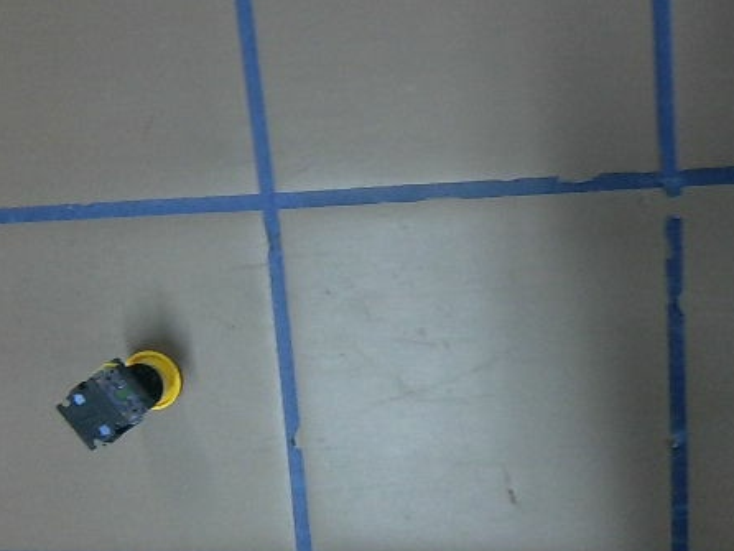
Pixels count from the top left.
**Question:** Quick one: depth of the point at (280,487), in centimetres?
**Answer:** around 50.4 cm

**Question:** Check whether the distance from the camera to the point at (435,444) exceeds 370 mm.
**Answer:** yes

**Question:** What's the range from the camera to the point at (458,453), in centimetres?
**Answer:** around 48.0 cm

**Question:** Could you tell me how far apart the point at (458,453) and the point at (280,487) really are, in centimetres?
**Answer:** around 12.1 cm

